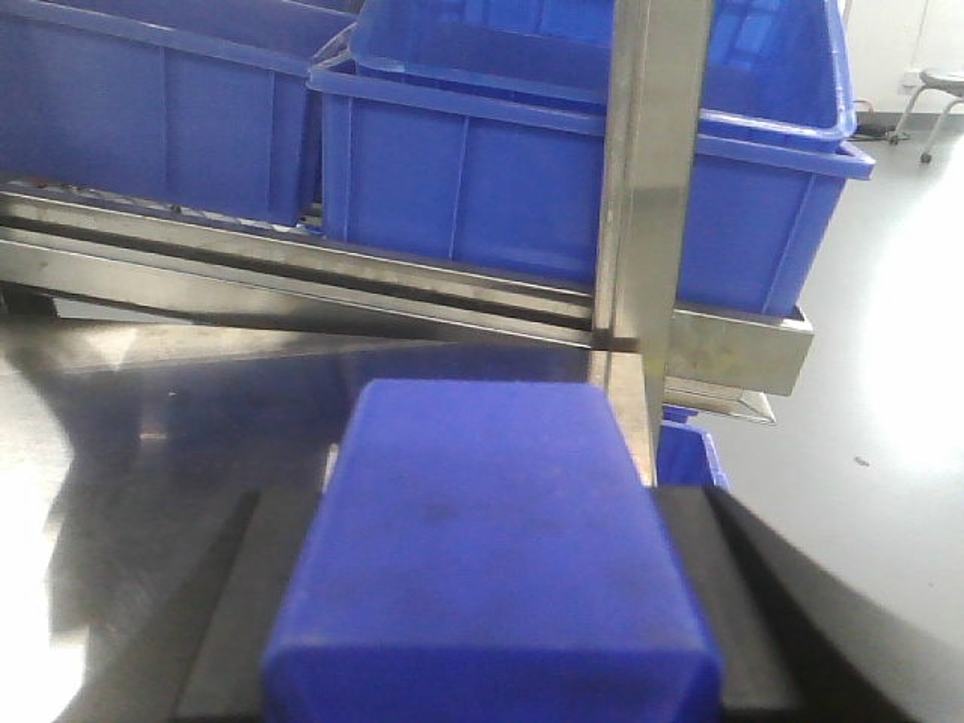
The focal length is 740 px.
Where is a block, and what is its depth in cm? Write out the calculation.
Position in the image: (482, 603)
Edge pixels: (302, 551), (674, 551)
Apparent size = 674 - 302 = 372 px
True size ≈ 4.1 cm
Depth = focal length · true size / apparent size = 740 · 4.1 / 372 = 8.2 cm
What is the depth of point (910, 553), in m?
1.39
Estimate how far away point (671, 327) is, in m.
0.58
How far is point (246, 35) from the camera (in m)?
0.82
